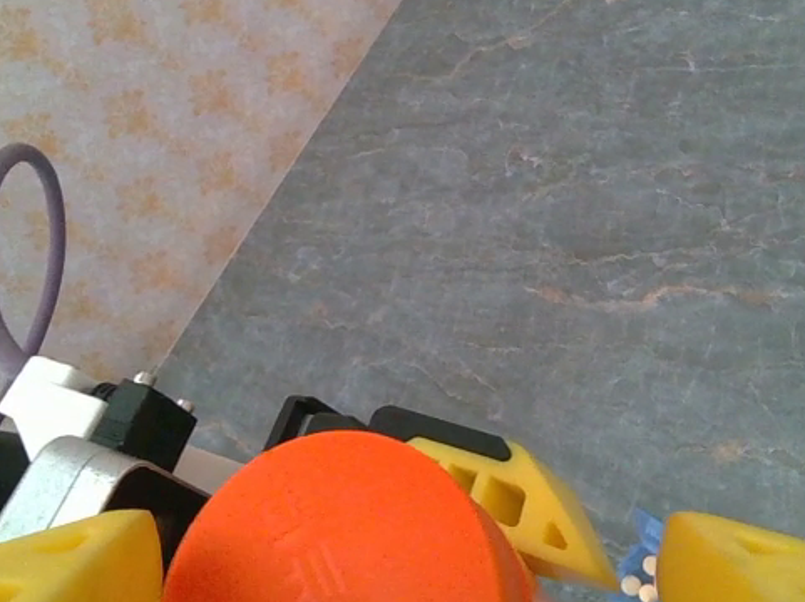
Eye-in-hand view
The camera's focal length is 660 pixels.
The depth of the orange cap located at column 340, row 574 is 9 centimeters.
